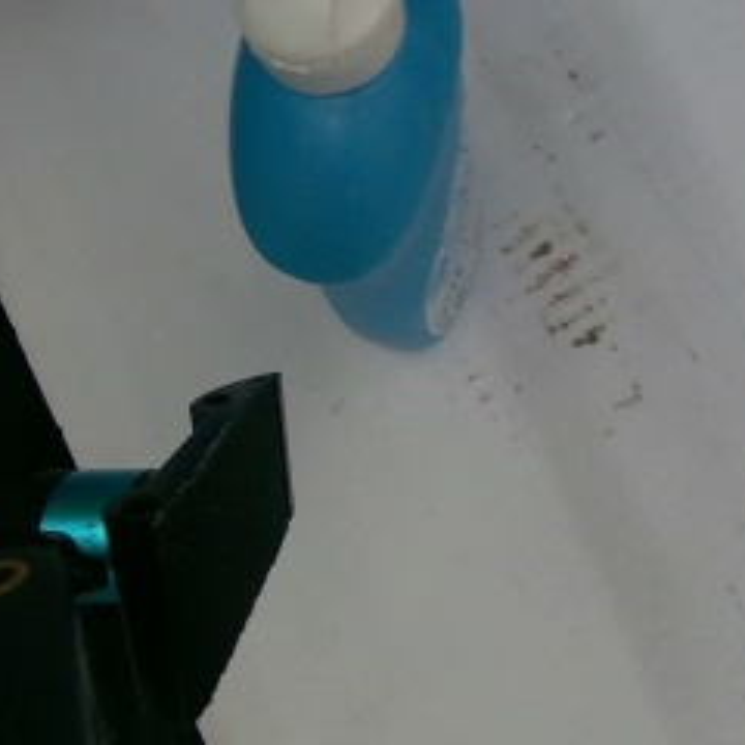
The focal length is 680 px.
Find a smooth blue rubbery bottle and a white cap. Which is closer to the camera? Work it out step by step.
Smooth blue rubbery bottle: at (349, 150), depth ≈ 14.8 cm
White cap: at (327, 41), depth ≈ 12.7 cm
Comparison: 12.7 < 14.8
Closer to the camera: white cap
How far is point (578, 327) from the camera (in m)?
0.308
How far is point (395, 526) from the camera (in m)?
0.304
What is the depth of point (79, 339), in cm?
32.2
